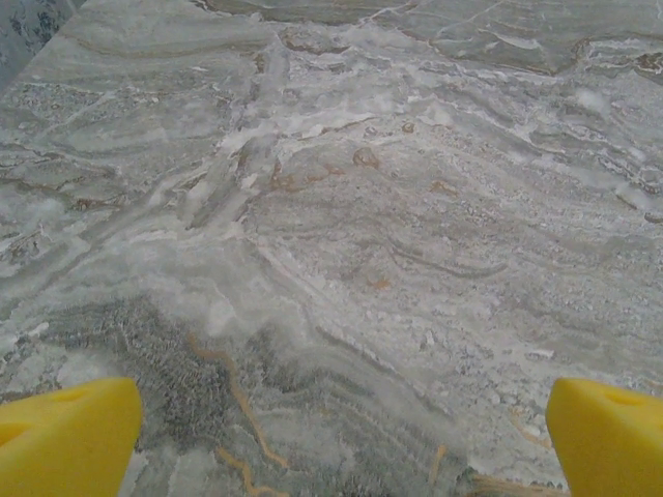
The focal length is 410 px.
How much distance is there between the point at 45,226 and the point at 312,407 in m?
0.16

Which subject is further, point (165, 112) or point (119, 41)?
point (119, 41)

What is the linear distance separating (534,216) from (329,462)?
0.454 feet

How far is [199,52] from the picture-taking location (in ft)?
0.92

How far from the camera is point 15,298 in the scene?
0.17 metres

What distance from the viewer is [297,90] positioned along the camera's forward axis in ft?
0.82

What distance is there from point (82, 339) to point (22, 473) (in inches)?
4.49

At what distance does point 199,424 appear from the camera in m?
0.14

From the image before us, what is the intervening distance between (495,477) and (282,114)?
205mm

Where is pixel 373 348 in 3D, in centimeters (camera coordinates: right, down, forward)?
(1.4, 3.8, 15.5)

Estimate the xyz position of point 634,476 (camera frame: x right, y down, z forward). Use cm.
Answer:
(4.9, 3.7, 6.6)

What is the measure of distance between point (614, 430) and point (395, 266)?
11.0 centimetres

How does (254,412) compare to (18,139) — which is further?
(18,139)

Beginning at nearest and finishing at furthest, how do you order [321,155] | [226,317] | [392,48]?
[226,317]
[321,155]
[392,48]

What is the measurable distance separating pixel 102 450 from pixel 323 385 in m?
0.08

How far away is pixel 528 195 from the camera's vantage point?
0.20 m

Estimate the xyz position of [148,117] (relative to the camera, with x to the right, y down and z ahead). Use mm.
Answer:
(-112, -78, 240)

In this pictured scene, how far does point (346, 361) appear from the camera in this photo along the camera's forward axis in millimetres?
152

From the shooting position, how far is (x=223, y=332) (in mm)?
160

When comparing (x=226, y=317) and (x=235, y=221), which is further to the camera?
(x=235, y=221)

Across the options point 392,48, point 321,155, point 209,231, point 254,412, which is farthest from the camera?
point 392,48

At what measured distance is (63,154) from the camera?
22.4 centimetres

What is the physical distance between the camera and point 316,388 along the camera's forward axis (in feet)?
0.48
